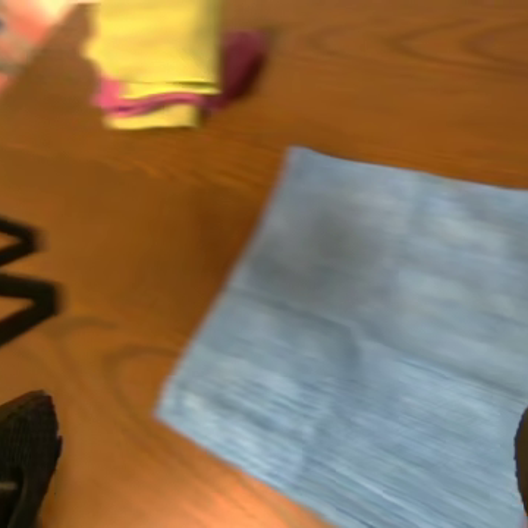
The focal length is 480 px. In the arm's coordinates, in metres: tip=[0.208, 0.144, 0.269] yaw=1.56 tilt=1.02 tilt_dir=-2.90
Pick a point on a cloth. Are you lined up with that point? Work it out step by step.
Cloth: at (387, 336)
Where the gripper would land if it went straight down: (438, 516)
Error right in the picture ≈ -0.019 m
Error up in the picture ≈ 0.130 m
Picture right, in the arm's axes = (cos(yaw), sin(yaw)) = (cos(1.56), sin(1.56)) = (0.011, 1.000)
Picture up, in the arm's axes = (-sin(yaw), cos(yaw)) = (-1.000, 0.011)
Move = error right × picture right + error up × picture up = -0.019 × (0.011, 1.000) + 0.130 × (-1.000, 0.011) = (-0.130, -0.018) m
New position = tip + move = (0.208, 0.144) + (-0.130, -0.018) = (0.078, 0.126) m
Length of the move = √((-0.130)² + (-0.018)²) = 0.131 m
Lined up (within 0.02 m)? 0.131 ≥ 0.02, so no
